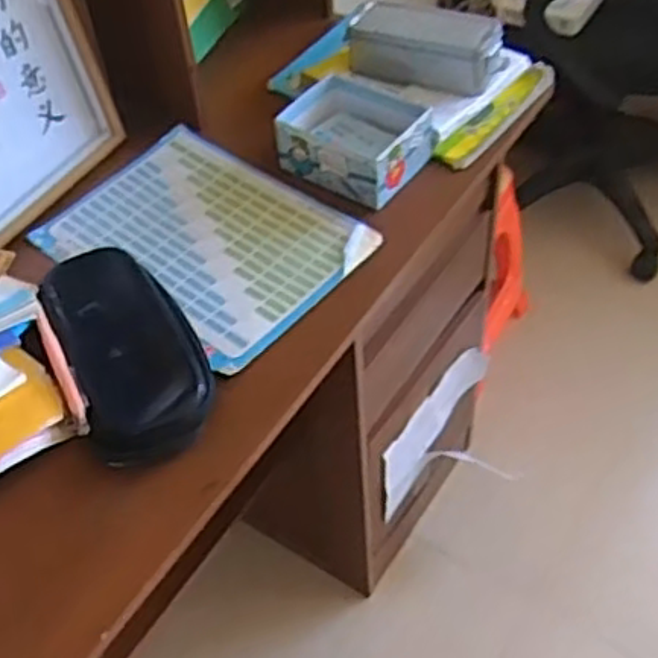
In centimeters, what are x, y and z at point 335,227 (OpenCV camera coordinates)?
(0.6, -9.6, 84.0)

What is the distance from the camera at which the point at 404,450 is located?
3.869ft

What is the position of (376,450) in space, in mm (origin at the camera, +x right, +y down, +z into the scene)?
(58, 149, 1084)

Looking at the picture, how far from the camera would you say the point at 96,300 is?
76.1 cm

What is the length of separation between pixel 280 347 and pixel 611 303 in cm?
148.9

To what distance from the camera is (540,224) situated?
6.581 feet

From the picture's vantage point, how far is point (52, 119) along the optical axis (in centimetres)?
88.0

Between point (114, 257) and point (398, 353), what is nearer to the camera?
point (114, 257)

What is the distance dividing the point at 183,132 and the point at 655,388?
1647 millimetres

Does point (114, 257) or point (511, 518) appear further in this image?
point (511, 518)

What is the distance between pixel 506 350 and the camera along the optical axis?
86.40 inches

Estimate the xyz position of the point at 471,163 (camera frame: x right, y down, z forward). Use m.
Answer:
(0.144, -0.167, 0.898)

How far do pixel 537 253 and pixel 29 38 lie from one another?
1.44 m

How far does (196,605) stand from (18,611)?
798 mm

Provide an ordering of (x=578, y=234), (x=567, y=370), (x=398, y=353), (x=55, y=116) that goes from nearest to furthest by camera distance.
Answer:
(x=55, y=116) → (x=398, y=353) → (x=578, y=234) → (x=567, y=370)

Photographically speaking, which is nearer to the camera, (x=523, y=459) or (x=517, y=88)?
(x=517, y=88)

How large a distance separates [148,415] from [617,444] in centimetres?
194.7

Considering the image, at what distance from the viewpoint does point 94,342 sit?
2.410 ft

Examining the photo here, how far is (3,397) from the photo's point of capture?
69.1cm

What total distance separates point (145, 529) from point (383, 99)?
1.600ft

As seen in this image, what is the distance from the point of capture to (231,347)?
0.76 m

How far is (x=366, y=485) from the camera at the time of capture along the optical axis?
3.677 ft

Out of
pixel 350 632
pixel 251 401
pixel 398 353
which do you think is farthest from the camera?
pixel 350 632
